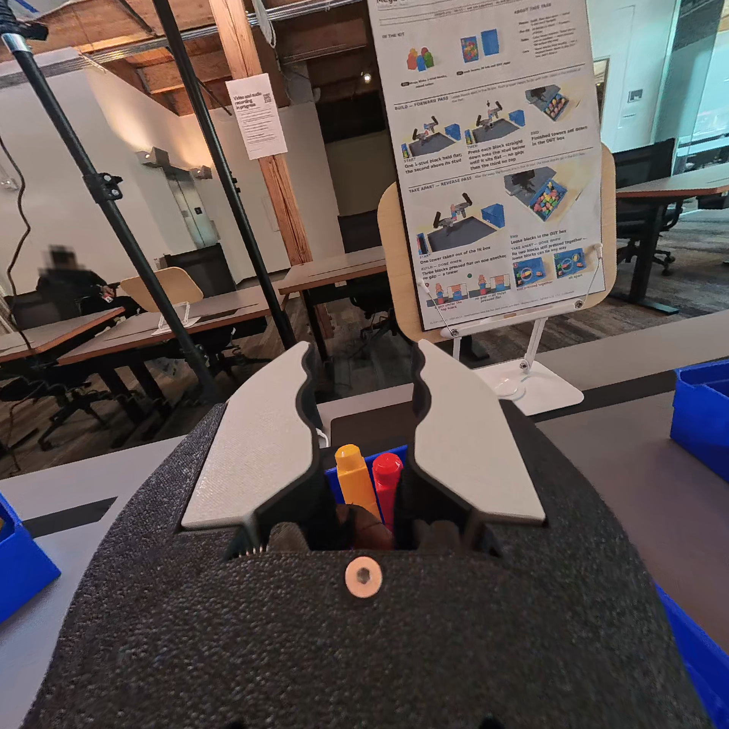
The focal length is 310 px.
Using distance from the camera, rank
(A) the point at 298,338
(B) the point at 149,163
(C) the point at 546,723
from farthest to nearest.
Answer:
(B) the point at 149,163
(A) the point at 298,338
(C) the point at 546,723

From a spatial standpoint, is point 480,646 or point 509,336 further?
point 509,336

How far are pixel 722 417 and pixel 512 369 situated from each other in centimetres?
30.3

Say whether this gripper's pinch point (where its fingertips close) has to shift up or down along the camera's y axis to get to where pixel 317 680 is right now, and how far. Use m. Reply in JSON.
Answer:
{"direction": "down", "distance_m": 0.050}

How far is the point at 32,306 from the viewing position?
7.498 ft

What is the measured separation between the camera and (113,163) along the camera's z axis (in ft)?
12.051

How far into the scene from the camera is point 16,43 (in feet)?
1.275

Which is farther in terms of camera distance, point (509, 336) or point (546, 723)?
point (509, 336)

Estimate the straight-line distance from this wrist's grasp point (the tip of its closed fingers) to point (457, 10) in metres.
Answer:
0.524

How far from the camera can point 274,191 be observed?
230.5 cm

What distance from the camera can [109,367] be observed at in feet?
5.828

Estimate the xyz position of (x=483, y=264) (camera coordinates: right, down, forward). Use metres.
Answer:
(0.174, -0.146, 0.445)

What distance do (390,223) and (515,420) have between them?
16.10 inches

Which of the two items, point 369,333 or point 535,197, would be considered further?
point 369,333

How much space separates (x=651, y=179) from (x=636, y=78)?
117.92 inches

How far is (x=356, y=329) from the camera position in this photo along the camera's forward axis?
2946 millimetres

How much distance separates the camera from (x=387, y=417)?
0.568m

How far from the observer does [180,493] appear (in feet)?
0.221

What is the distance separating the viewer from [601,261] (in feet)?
1.501

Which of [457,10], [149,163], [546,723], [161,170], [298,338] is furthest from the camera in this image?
[161,170]

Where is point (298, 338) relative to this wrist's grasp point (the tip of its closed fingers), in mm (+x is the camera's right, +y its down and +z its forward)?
(-666, -258, 2947)

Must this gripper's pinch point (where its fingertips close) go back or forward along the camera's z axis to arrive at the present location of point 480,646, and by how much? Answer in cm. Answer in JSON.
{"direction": "back", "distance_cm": 10.2}

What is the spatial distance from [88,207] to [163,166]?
1093mm

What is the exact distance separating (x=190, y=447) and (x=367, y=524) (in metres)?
0.199

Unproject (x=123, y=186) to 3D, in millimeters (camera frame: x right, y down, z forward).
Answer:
(-3002, -2221, 3811)

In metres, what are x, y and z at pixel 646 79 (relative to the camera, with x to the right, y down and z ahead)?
(3.596, -3.630, 3.901)

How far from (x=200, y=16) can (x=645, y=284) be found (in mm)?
4959
